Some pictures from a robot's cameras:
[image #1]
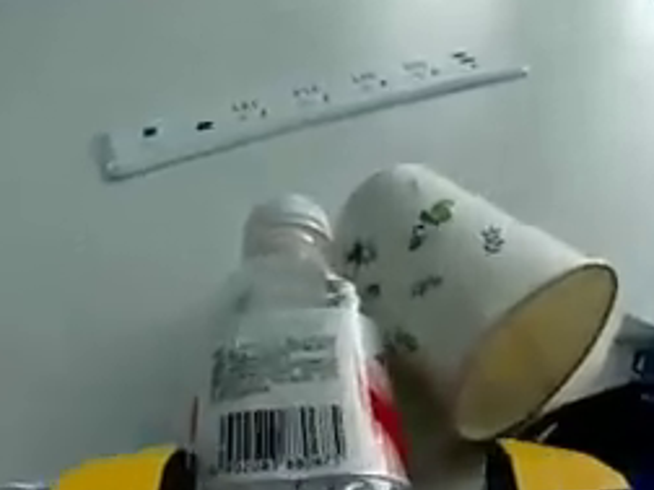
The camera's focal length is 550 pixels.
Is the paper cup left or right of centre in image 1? right
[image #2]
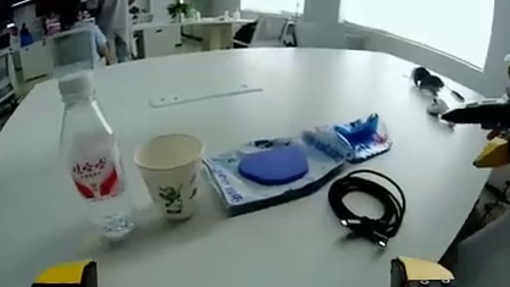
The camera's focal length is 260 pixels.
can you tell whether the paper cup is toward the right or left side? left
